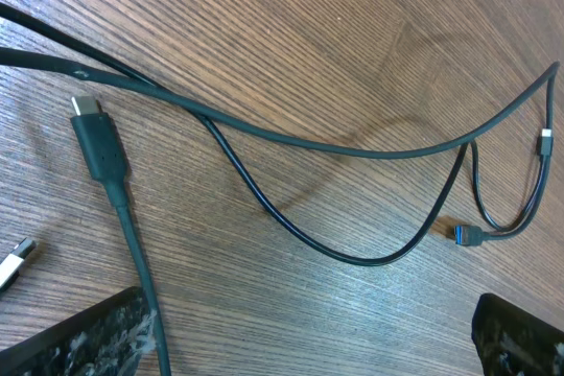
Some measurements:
Tell me which is closer to the gripper's fingertips, the blue-tipped plug located at (461,234) or the USB-C plug located at (88,108).
the USB-C plug
How should the gripper move sideways to get away from the silver plug located at (6,268): to the left or to the right?
right
Is a 0.36 inches forward movement of the gripper going to overshoot the silver plug located at (6,268) with the fingertips?
no
With the silver plug located at (6,268) as the fixed target, is the USB-C plug located at (88,108) moved down or up in the image?
down
